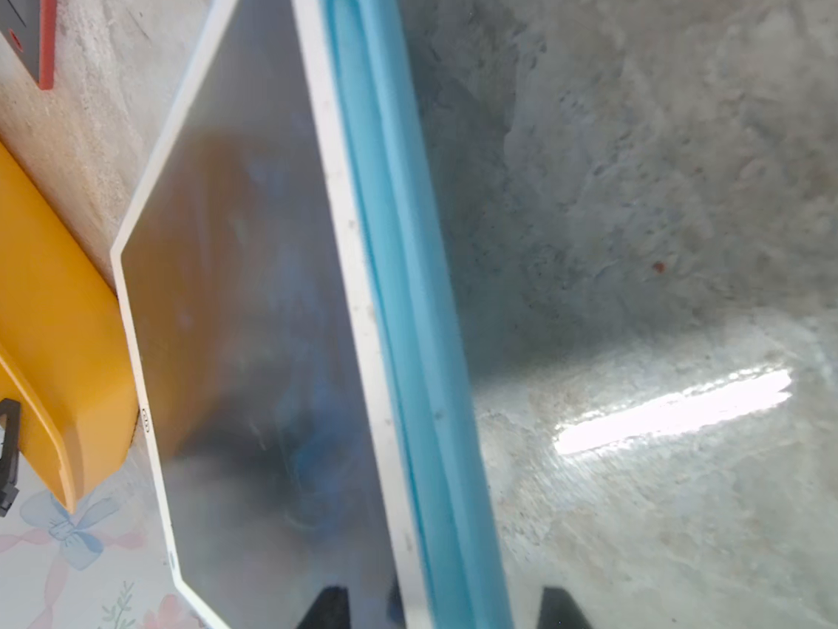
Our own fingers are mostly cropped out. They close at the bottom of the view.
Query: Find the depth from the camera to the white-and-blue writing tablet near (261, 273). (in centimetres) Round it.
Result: 12 centimetres.
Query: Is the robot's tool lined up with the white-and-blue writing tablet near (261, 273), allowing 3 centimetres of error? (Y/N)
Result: N.
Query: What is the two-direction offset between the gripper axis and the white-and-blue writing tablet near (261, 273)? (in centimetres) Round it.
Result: 5 centimetres to the left; 5 centimetres up.
